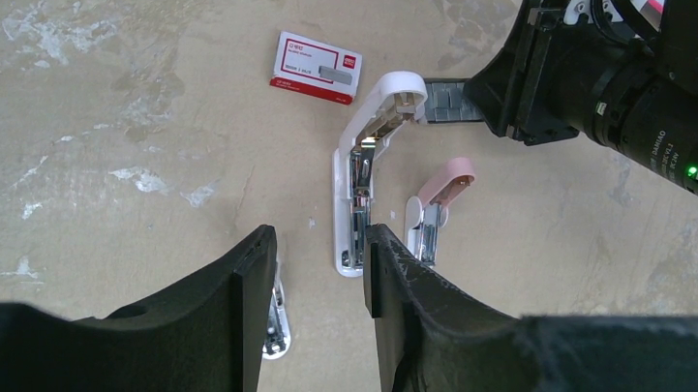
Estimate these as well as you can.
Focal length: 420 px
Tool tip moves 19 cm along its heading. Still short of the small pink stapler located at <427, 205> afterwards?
no
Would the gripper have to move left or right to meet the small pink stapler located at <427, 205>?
right
